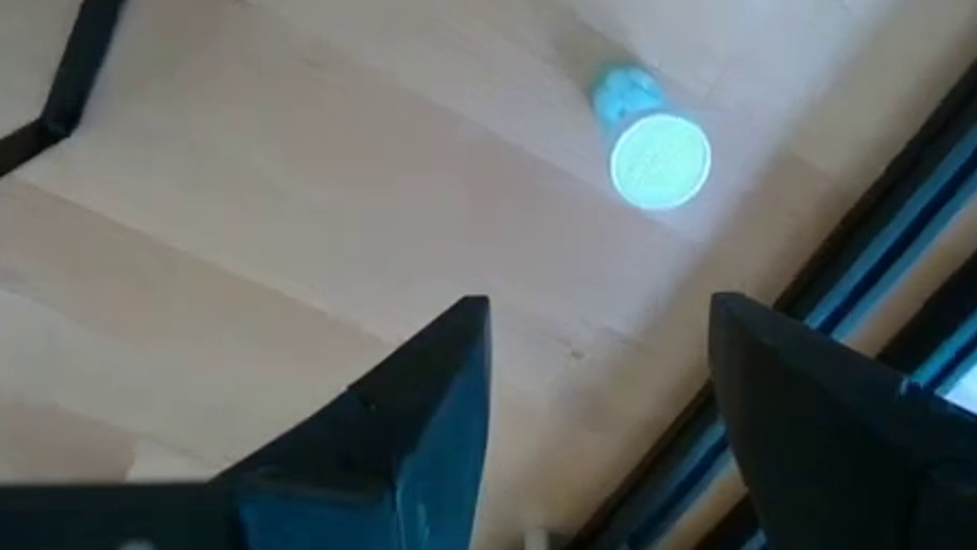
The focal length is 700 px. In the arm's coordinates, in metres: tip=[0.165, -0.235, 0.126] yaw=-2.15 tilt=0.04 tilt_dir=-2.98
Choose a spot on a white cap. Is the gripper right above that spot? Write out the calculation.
White cap: pixel (659, 158)
Where the gripper would land: (553, 109)
Offset right in the picture ≈ 0.023 m
Offset up in the picture ≈ 0.003 m
Picture right, in the arm's axes = (cos(yaw), sin(yaw)) = (cos(-2.15), sin(-2.15)) = (-0.547, -0.837)
Picture up, in the arm's axes = (-sin(yaw), cos(yaw)) = (0.837, -0.547)
Move = offset right * picture right + offset up * picture up = 0.023 * (-0.547, -0.837) + 0.003 * (0.837, -0.547) = (-0.010, -0.021) m
Goal = tip + move = (0.165, -0.235) + (-0.010, -0.021) = (0.155, -0.256) m
Length of the move = sqrt((-0.010)^2 + (-0.021)^2) = 0.023 m
Lined up (within 0.02 m)? 0.023 >= 0.02, so no
